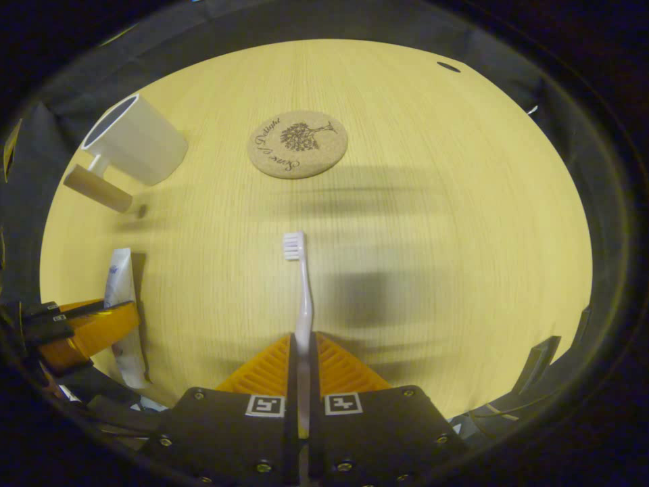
1. Camera-to-white toothbrush at (305,320) range, in mm?
133
2. I want to know how far the coaster at (297,144) is from the camera. Report lengths in mm.
163
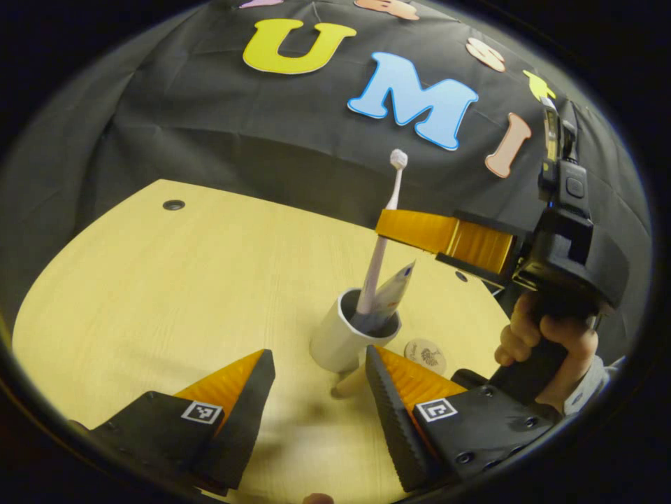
3. Camera-to-white cup at (339,339) range, in mm?
241
4. I want to know how far the surface at (295,285) is from the camera. Report lengths in mm.
410
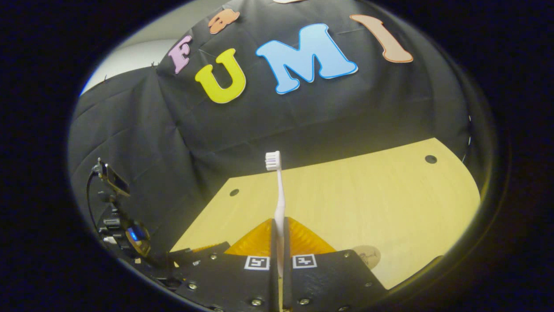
5. Camera-to-upright toothbrush at (281,201) range, in mm?
148
6. I want to know how far the surface at (227,220) is from the camera. Report lengths in mm.
452
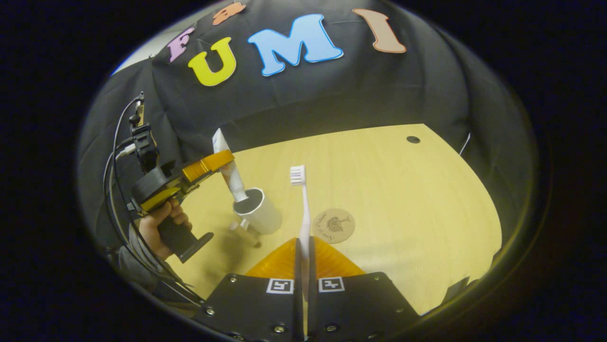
7. Camera-to-desk at (403,199) range, in mm?
290
8. I want to know how far the toothbrush at (306,224) is from the camera. Report lengths in mm.
145
